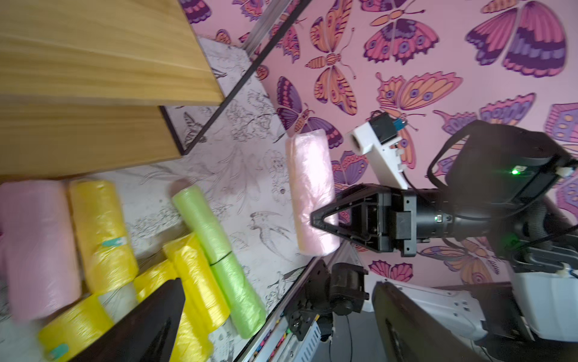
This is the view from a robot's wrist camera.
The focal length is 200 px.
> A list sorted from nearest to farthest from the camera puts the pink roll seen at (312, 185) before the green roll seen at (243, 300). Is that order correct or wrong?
correct
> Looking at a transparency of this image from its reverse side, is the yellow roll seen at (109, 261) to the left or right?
right
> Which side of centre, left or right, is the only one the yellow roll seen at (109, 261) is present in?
left
